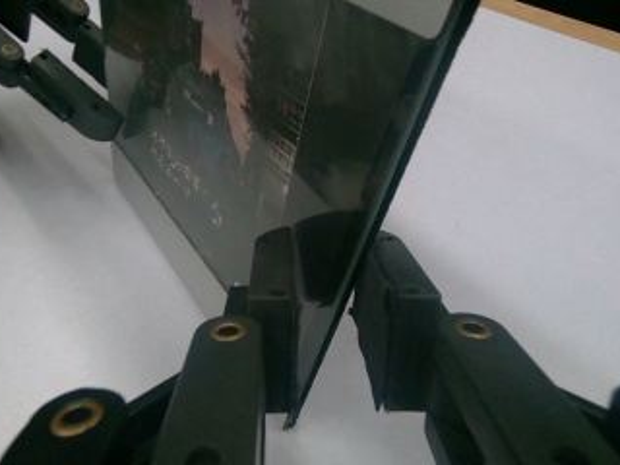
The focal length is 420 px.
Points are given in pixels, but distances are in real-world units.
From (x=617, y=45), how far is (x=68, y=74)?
0.433 m

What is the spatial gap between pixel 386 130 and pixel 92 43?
18.6 cm

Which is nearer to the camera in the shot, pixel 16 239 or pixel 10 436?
pixel 10 436

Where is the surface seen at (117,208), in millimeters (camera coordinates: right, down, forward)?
(-99, -13, 211)

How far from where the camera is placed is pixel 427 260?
0.199 m

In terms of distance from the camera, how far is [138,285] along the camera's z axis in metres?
0.182

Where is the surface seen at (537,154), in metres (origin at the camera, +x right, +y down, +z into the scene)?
(0.134, -0.046, 0.255)

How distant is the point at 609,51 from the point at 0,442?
0.453 m

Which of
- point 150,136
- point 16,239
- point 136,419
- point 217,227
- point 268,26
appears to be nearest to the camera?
point 136,419

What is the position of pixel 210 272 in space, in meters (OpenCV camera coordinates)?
(-0.038, 0.015, 0.160)

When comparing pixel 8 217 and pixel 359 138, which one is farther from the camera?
pixel 8 217

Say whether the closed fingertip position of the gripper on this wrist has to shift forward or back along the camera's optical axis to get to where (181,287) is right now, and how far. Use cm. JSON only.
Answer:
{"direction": "forward", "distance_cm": 7.0}

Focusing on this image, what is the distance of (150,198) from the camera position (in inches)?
7.40

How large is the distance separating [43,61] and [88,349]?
0.124 meters

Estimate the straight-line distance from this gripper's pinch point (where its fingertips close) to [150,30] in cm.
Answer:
9.1

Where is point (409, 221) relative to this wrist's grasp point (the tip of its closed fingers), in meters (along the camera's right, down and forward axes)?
(0.047, -0.012, 0.102)

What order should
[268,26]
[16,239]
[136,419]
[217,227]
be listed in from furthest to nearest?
[16,239]
[217,227]
[268,26]
[136,419]

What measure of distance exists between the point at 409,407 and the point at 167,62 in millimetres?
115

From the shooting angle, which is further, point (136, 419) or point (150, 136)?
point (150, 136)

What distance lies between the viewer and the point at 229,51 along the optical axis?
0.300ft

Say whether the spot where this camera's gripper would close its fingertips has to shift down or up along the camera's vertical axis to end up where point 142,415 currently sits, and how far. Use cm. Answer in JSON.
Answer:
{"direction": "down", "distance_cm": 2.1}

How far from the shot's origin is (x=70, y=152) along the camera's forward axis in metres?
0.238

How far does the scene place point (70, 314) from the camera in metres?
0.171

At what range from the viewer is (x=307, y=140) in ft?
0.269

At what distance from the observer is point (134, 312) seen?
17.3cm

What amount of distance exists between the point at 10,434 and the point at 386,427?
0.131m

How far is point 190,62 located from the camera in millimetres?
111
